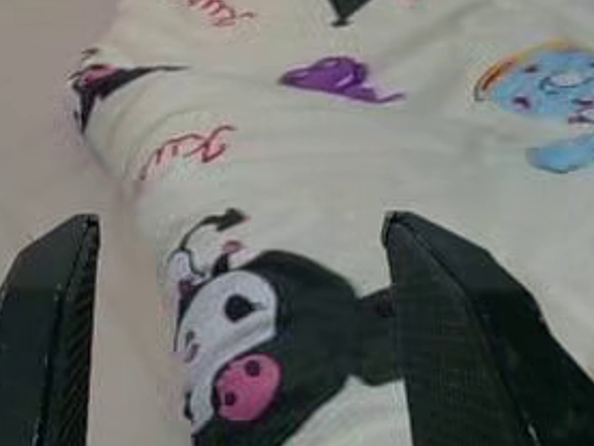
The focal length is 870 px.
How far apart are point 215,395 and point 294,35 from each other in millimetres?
473

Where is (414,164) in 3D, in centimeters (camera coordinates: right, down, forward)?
(7.4, -3.9, 58.0)

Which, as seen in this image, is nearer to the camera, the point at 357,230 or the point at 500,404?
the point at 500,404

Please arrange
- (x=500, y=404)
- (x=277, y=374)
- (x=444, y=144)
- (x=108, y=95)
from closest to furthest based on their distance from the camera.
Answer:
(x=500, y=404), (x=277, y=374), (x=444, y=144), (x=108, y=95)

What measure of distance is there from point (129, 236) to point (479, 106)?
1.003 ft

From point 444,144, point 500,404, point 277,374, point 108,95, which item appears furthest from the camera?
point 108,95

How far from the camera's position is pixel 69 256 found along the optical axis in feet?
0.31

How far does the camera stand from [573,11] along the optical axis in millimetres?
836

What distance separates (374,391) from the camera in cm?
43.6

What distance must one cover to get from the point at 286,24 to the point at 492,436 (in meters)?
0.82

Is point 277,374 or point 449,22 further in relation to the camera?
point 449,22

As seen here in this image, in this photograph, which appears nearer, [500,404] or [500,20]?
[500,404]

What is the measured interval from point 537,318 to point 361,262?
0.41m

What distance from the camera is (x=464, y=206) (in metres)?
0.53

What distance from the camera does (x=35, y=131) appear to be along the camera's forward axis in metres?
0.85

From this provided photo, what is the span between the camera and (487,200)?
535mm

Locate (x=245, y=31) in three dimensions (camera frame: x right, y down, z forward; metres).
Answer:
(-0.052, -0.194, 0.872)

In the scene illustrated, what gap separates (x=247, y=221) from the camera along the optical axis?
0.54 meters

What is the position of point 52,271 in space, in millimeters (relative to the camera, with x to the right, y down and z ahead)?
(-26, 5, 91)

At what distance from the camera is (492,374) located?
0.08 metres

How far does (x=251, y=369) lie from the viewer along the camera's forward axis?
0.47m

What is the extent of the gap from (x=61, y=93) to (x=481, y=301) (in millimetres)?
872

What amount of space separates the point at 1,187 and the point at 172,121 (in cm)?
22.6
